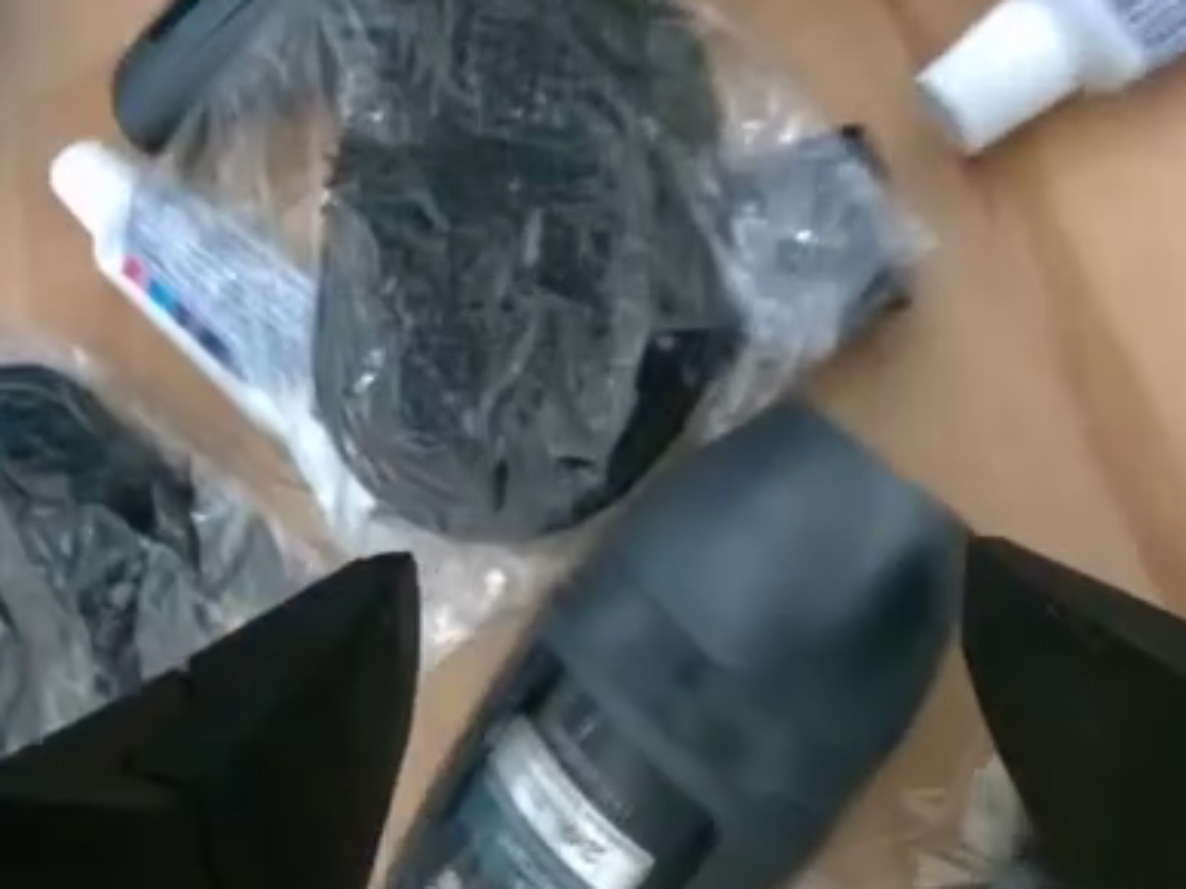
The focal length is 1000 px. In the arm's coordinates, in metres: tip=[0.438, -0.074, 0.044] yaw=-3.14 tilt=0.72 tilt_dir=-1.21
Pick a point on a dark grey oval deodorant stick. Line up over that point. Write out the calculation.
Dark grey oval deodorant stick: at (700, 706)
Spot straight below the gripper: (717, 595)
Gap right in the image ≈ -0.002 m
Gap up in the image ≈ -0.013 m
Image right, in the arm's axes = (cos(yaw), sin(yaw)) = (cos(-3.14), sin(-3.14)) = (-1.000, -0.002)
Image up, in the arm's axes = (-sin(yaw), cos(yaw)) = (0.002, -1.000)
Move = gap right * image right + gap up * image up = -0.002 * (-1.000, -0.002) + (-0.013) * (0.002, -1.000) = (0.002, 0.013) m
Target = tip + move = (0.438, -0.074) + (0.002, 0.013) = (0.440, -0.061) m
Distance to move = sqrt(0.002^2 + 0.013^2) = 0.013 m
Lined up to begin with (within 0.02 m)? 0.013 < 0.02, so yes
